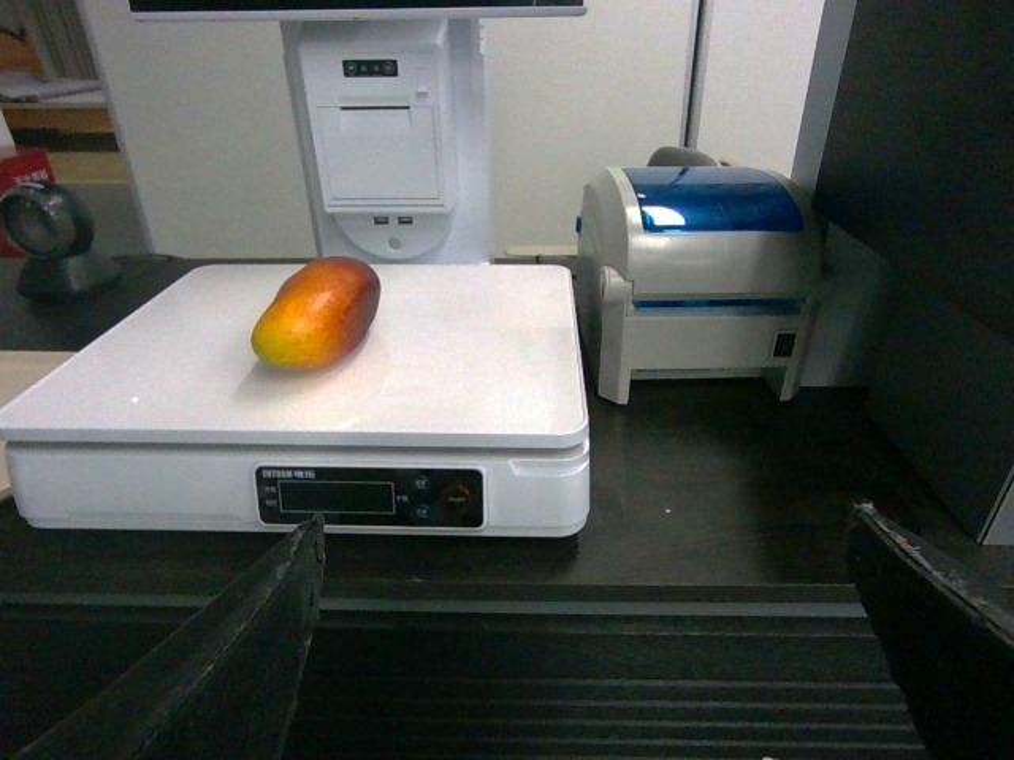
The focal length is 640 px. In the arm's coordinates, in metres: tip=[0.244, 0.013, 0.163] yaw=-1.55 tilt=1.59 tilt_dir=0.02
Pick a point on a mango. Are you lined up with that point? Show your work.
Mango: at (316, 314)
Where the gripper would land, going straight down: below the image
Gap right in the image ≈ -0.137 m
Gap up in the image ≈ 0.292 m
Image right, in the arm's axes = (cos(yaw), sin(yaw)) = (cos(-1.55), sin(-1.55)) = (0.021, -1.000)
Image up, in the arm's axes = (-sin(yaw), cos(yaw)) = (1.000, 0.021)
Move = gap right × image right + gap up × image up = -0.137 × (0.021, -1.000) + 0.292 × (1.000, 0.021) = (0.289, 0.143) m
Target = tip + move = (0.244, 0.013) + (0.289, 0.143) = (0.533, 0.156) m
Distance to move = √(0.289² + 0.143²) = 0.322 m
Lined up (within 0.02 m)? 0.322 ≥ 0.02, so no
